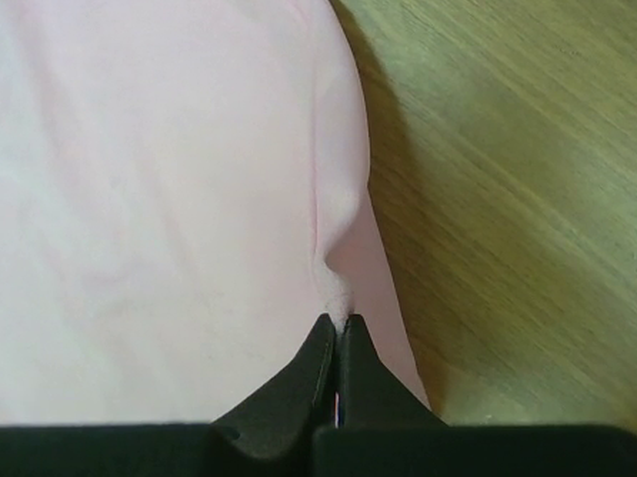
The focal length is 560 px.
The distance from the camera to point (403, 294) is 21.9 centimetres.
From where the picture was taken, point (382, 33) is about 21.2 centimetres away.
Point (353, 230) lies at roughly 21.4 centimetres from the camera.
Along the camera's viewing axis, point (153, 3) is 24.1 centimetres out.
